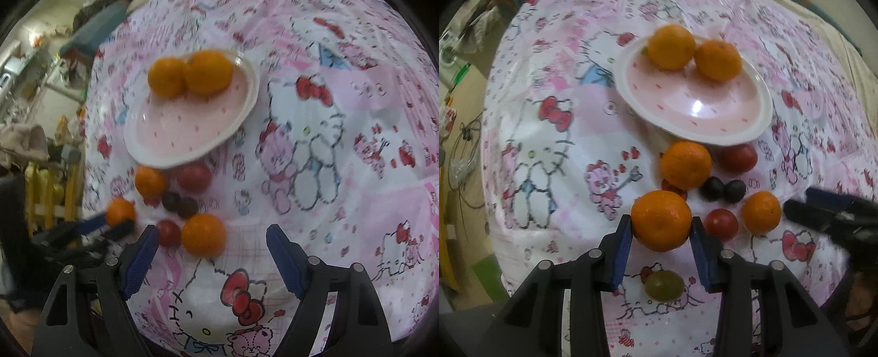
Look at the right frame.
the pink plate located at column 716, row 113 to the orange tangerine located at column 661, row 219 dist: 14.8 centimeters
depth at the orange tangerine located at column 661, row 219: 10.5 centimeters
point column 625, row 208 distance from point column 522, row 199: 10.0 centimeters
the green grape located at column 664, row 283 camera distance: 11.9 centimeters
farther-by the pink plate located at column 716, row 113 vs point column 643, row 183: 3.1 centimeters
